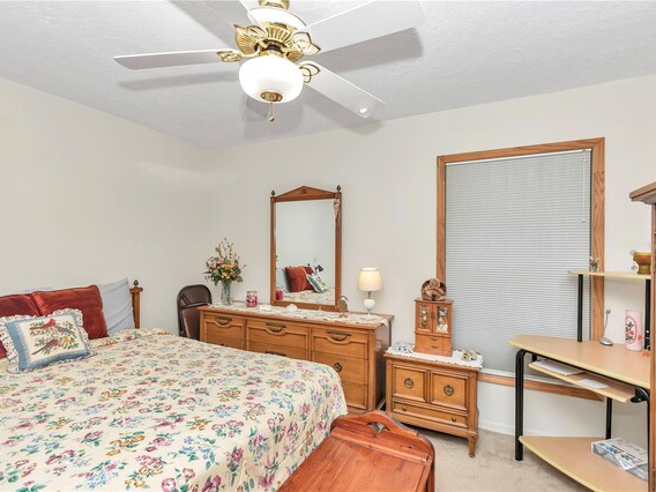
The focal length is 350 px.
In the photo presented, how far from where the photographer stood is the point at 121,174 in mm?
3096

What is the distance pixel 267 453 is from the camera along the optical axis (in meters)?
1.42

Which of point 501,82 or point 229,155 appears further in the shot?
point 229,155

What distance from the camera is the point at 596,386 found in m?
2.01

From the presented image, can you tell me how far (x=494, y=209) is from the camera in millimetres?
2837

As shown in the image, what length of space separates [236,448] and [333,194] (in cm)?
248

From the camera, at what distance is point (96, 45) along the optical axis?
1953 mm

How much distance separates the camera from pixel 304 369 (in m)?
2.02

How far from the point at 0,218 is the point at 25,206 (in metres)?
0.18

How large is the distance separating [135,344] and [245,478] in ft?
5.22

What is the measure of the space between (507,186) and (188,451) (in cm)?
275

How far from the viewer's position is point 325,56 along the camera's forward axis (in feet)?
6.81

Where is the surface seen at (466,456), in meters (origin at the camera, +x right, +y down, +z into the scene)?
(0.95, 1.45, 2.43)

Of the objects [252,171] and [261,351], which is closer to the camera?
[261,351]

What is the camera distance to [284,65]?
4.23 feet

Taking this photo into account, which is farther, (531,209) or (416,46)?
(531,209)

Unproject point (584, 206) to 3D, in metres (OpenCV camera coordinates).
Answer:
(1.85, -0.29, 2.56)

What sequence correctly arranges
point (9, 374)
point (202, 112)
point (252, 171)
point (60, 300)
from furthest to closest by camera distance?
point (252, 171) > point (202, 112) > point (60, 300) > point (9, 374)

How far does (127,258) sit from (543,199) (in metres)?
3.53

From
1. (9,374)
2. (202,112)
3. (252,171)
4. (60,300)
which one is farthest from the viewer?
(252,171)

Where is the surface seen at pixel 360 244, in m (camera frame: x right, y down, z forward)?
(0.31, -0.02, 3.30)

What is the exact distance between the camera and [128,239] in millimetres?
3159

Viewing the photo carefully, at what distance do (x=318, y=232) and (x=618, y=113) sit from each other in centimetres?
246
